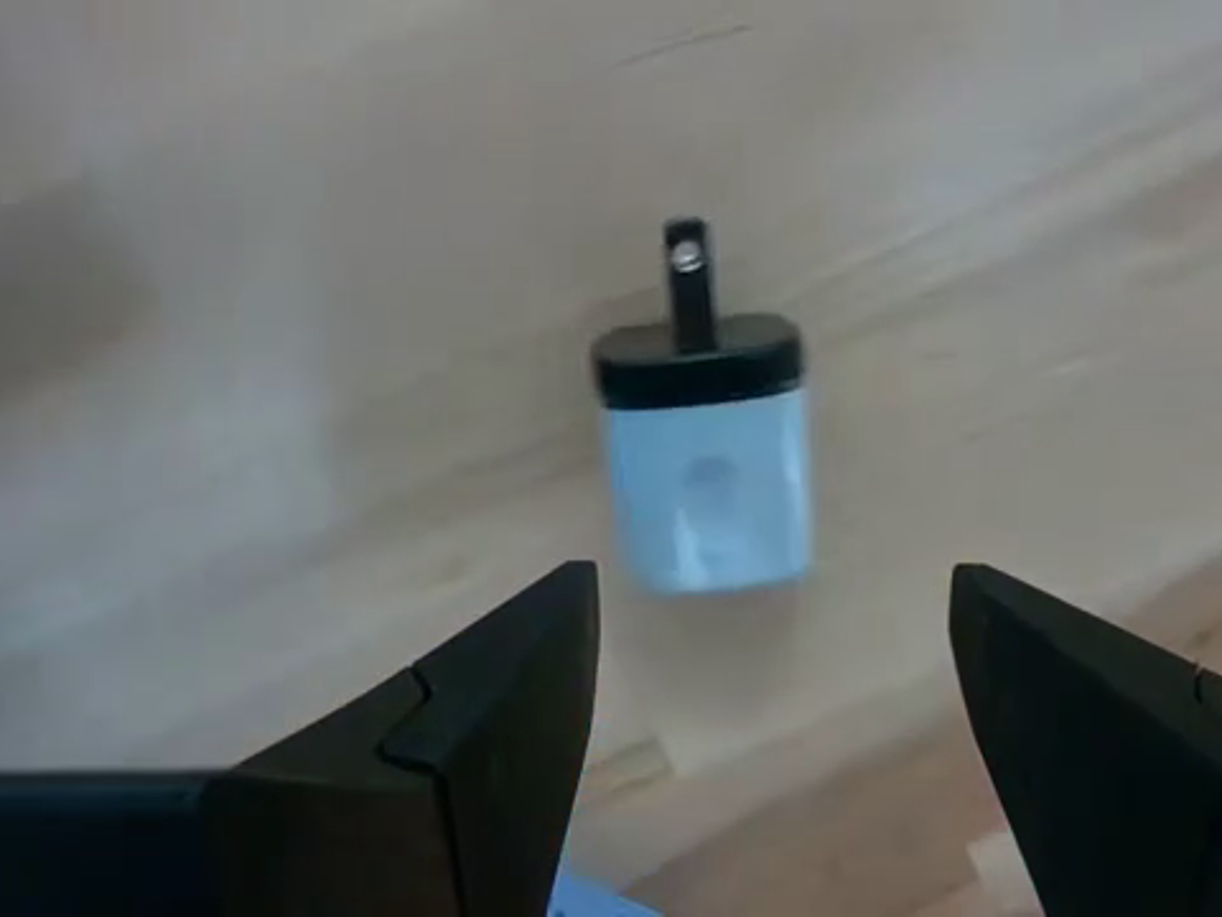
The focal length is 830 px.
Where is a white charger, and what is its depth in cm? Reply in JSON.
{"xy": [706, 459], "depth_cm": 11.2}
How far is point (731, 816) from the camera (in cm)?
16.1
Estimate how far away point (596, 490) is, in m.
0.139
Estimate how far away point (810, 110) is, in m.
0.127
